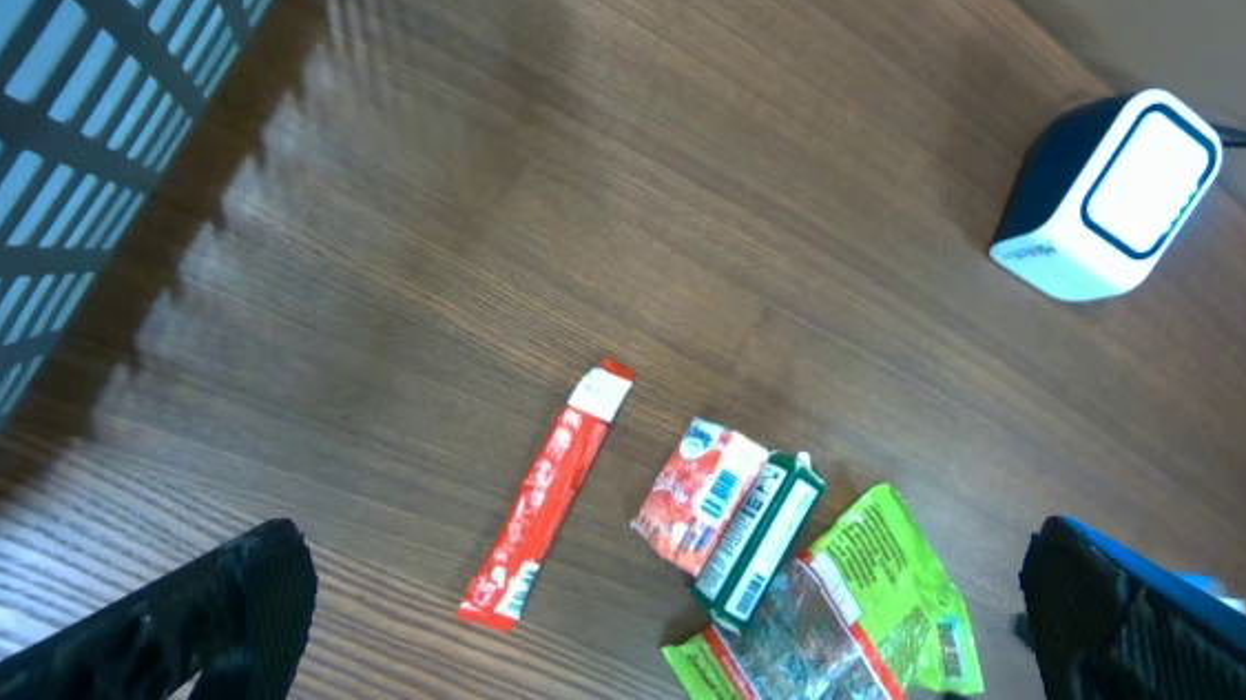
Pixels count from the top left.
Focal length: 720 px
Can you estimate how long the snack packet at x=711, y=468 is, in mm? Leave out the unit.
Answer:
72
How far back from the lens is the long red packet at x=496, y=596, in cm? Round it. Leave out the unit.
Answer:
37
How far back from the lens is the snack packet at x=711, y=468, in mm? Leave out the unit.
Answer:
370
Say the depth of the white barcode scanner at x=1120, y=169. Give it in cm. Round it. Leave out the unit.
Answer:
44
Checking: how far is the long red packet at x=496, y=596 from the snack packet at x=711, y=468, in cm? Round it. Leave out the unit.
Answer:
13
